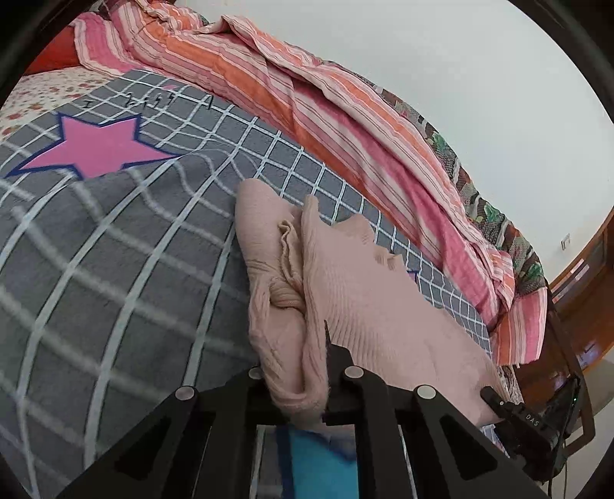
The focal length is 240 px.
Operator: Which is nearer in depth, the spot at pixel column 456, row 197 or the spot at pixel column 340, row 142?
Robot: the spot at pixel column 340, row 142
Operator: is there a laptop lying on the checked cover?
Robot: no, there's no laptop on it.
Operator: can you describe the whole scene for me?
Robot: a black gripper is at a bunched-up pale pink ribbed garment lying on a grey checked cover with star shapes on it. a pink and orange striped cloth is heaped along the back, next to a patterned one. behind that there's a plain pale wall and some brown wooden furniture or a door on the right.
Operator: Which is the far one, the spot at pixel column 155, row 141 or the grey checked blanket @ column 114, row 268?
Robot: the spot at pixel column 155, row 141
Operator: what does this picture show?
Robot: a robot gripper at a crumpled pale pink garment on a grey checked cover, with a striped cloth piled behind it.
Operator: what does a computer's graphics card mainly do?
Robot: it handles drawing images and video for the screen.
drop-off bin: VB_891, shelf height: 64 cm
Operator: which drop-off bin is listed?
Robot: bin VB_891
